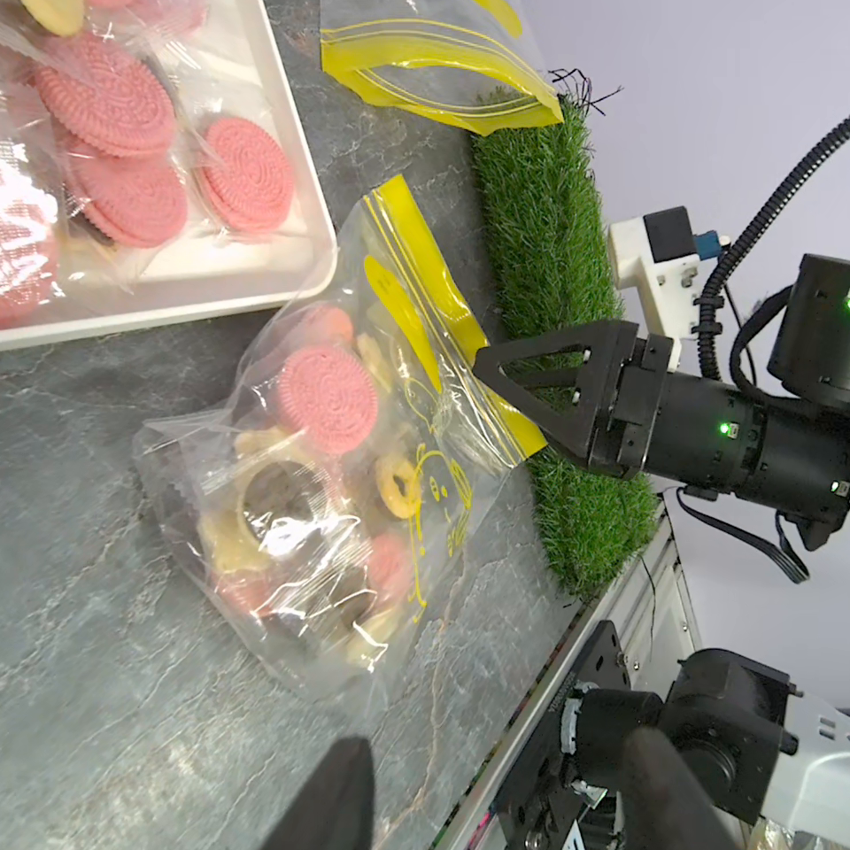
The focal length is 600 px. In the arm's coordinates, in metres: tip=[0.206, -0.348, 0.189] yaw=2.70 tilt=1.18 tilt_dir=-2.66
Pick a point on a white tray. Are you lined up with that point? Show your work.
White tray: pixel (199, 281)
Where the gripper would land if it went straight down: (36, 726)
Offset right in the picture ≈ 0.018 m
Offset up in the picture ≈ 0.154 m
Picture right, in the arm's axes = (cos(yaw), sin(yaw)) = (cos(2.70), sin(2.70)) = (-0.904, 0.427)
Picture up, in the arm's axes = (-sin(yaw), cos(yaw)) = (-0.427, -0.904)
Move = offset right × picture right + offset up × picture up = 0.018 × (-0.904, 0.427) + 0.154 × (-0.427, -0.904) = (-0.082, -0.132) m
Goal = tip + move = (0.206, -0.348) + (-0.082, -0.132) = (0.124, -0.480) m
Distance to move = √((-0.082)² + (-0.132)²) = 0.155 m
Lined up (within 0.02 m)? 0.155 ≥ 0.02, so no
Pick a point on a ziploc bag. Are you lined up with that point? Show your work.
Ziploc bag: pixel (323, 491)
Where the gripper would land if it went straight down: (36, 726)
Offset right in the picture ≈ 0.071 m
Offset up in the picture ≈ 0.079 m
Picture right, in the arm's axes = (cos(yaw), sin(yaw)) = (cos(2.70), sin(2.70)) = (-0.904, 0.427)
Picture up, in the arm's axes = (-sin(yaw), cos(yaw)) = (-0.427, -0.904)
Move = offset right × picture right + offset up × picture up = 0.071 × (-0.904, 0.427) + 0.079 × (-0.427, -0.904) = (-0.098, -0.041) m
Goal = tip + move = (0.206, -0.348) + (-0.098, -0.041) = (0.108, -0.389) m
Distance to move = √((-0.098)² + (-0.041)²) = 0.106 m
Lined up (within 0.02 m)? 0.106 ≥ 0.02, so no
